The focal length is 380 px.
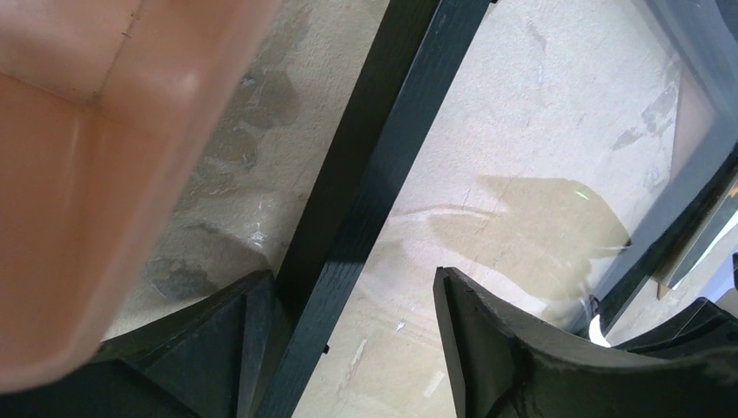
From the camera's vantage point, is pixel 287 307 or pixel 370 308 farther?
pixel 370 308

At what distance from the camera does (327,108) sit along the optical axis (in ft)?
0.424

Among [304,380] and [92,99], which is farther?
[304,380]

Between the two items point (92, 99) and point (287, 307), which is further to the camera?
point (287, 307)

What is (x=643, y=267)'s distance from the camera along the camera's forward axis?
0.362m

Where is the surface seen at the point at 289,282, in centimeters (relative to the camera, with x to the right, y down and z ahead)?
(-3.4, 2.8, 14.7)

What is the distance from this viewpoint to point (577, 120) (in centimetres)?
20.9

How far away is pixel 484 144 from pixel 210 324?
0.140m

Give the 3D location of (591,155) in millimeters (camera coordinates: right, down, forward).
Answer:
(137, -36, 234)

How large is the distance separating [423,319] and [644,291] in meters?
0.374

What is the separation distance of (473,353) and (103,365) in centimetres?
8.8

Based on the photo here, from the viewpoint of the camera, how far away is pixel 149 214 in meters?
0.115

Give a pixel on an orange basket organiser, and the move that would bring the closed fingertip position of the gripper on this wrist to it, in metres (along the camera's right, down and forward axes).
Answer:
(88, 174), offset (-0.070, -0.035, -0.048)

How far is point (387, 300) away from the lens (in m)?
0.198

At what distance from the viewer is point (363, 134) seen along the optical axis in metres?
0.129

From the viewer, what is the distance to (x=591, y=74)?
19.5 centimetres

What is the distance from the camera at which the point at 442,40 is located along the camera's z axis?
0.412 feet

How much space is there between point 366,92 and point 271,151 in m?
0.038
